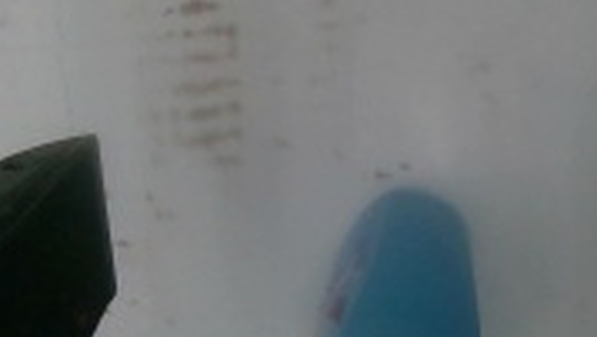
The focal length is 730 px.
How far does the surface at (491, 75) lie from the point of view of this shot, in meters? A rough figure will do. 0.30 metres or so.
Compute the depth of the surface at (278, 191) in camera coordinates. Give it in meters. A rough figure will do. Somewhere near 0.32 metres.
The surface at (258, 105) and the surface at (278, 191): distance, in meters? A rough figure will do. I'd say 0.04 metres.
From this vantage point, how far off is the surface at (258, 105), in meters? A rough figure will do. 0.32 metres or so.
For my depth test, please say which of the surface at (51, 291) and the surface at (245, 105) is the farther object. I think the surface at (245, 105).
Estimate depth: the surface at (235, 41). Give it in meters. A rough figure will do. The depth is 0.31 metres.
